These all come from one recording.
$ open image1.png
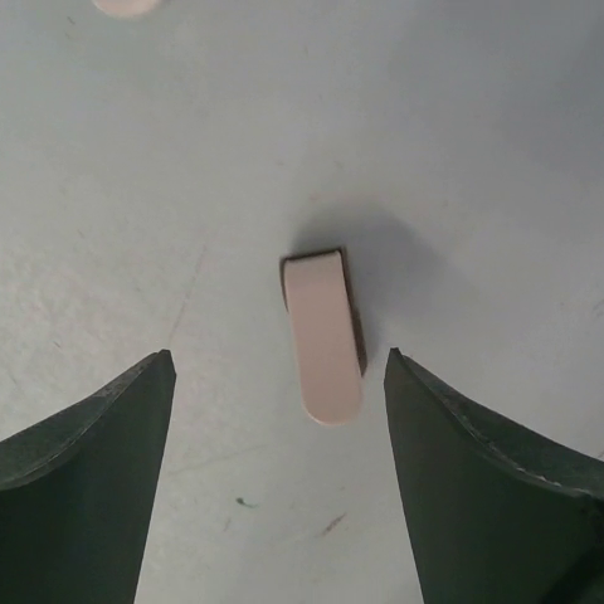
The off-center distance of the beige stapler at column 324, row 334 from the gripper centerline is 1.6 cm to the right.
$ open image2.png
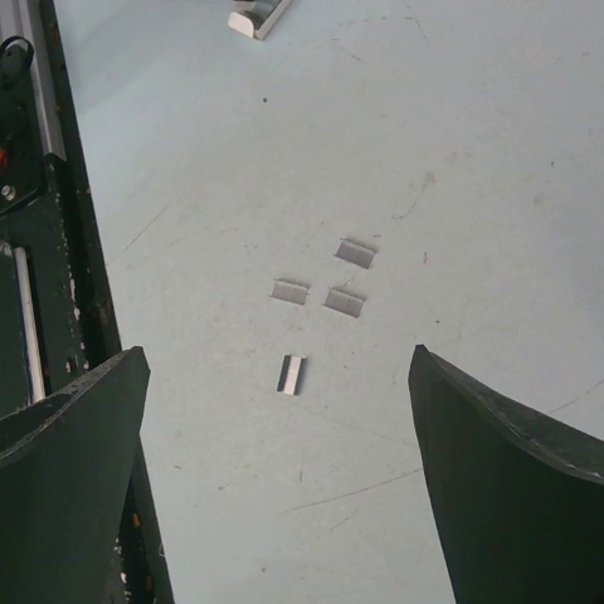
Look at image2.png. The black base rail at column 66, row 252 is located 39.0 cm from the end effector's fingertips.
